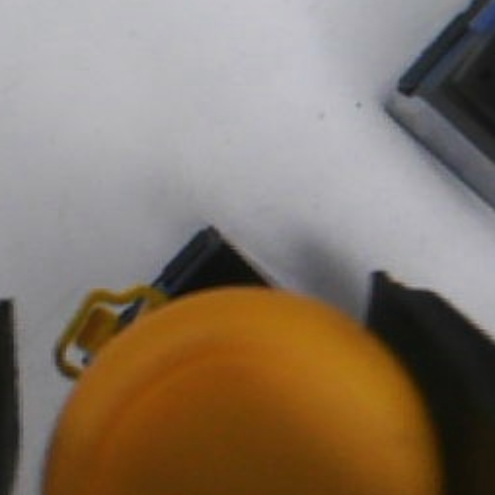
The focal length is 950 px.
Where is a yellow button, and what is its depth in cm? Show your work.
Location: (242, 474)
Opposite edges: (45, 465), (439, 465)
Span in pixels = 439 − 45 = 394 px
Physical span ≈ 3.7 cm
Distance = focal length × physical span ÷ span in pixels = 950 × 3.7 ÷ 394 = 8.9 cm
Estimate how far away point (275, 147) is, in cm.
16.6
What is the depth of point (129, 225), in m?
0.164
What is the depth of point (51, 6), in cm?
16.7
